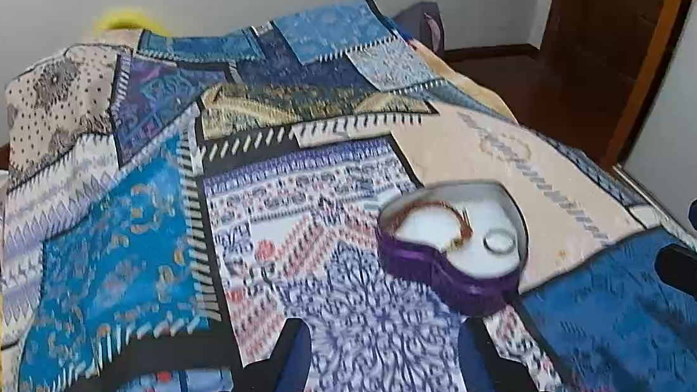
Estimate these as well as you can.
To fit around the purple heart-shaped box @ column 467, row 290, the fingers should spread 3.7 inches.
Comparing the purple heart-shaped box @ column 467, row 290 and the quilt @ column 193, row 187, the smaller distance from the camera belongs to the purple heart-shaped box.
